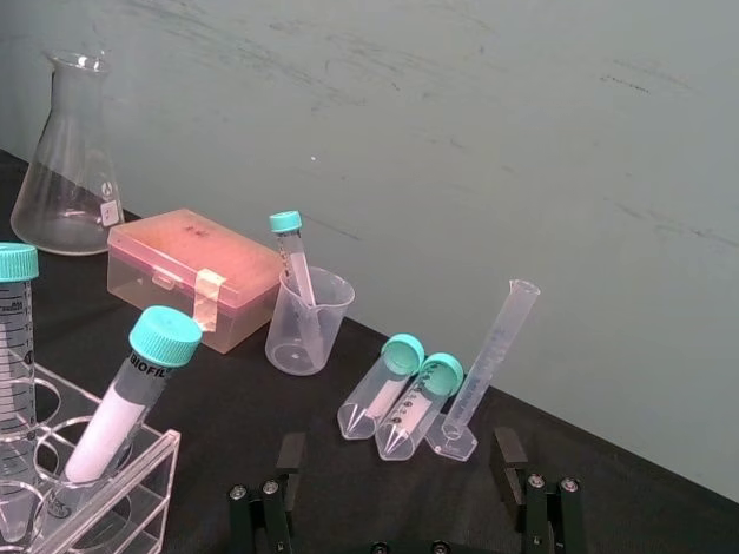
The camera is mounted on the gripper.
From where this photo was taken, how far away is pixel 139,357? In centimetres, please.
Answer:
16.1 centimetres
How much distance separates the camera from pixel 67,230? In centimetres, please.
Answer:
37.7 centimetres
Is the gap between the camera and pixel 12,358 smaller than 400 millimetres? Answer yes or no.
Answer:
yes
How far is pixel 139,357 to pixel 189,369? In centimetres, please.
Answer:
17.5 centimetres
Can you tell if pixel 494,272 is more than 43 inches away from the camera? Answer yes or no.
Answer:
no
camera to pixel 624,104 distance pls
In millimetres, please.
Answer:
531 millimetres
